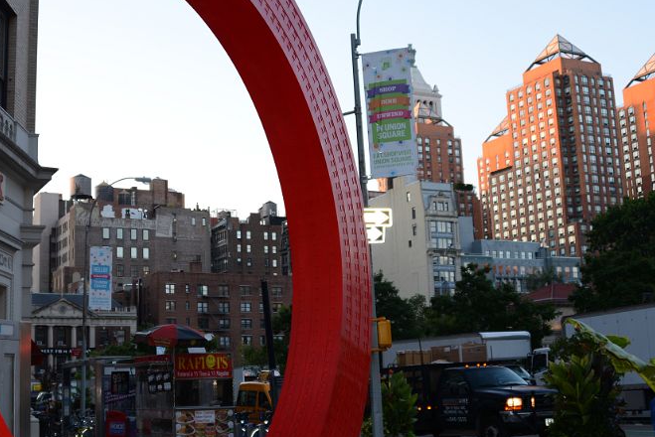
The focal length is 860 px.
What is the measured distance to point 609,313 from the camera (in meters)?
35.3

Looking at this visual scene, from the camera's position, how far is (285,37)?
711 cm

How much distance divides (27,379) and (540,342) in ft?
189

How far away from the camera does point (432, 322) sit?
69.6 m

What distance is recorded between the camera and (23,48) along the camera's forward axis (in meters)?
18.1

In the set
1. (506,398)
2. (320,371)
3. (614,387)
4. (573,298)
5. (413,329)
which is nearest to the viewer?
(320,371)

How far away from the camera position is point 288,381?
6.81 metres

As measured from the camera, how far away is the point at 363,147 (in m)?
18.4

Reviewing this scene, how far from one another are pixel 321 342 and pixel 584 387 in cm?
944

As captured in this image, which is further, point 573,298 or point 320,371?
point 573,298

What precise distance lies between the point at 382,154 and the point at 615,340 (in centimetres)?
1067

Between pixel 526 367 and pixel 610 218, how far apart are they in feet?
102

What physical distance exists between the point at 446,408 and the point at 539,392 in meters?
2.81

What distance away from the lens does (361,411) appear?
7107mm

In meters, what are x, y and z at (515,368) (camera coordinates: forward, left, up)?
(26.76, -5.61, -4.55)

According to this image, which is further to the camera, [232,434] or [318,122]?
[232,434]

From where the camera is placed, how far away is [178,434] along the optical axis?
22021 millimetres

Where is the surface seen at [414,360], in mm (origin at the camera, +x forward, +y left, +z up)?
(36858, -3625, -5978)

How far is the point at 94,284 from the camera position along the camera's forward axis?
1343 inches

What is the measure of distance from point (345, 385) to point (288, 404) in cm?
48

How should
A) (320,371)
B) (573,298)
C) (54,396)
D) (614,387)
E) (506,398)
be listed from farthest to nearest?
(573,298) → (54,396) → (506,398) → (614,387) → (320,371)

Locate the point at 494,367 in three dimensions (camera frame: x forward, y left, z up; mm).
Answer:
(23896, -4460, -4049)

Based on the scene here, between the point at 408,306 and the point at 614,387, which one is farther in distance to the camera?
the point at 408,306
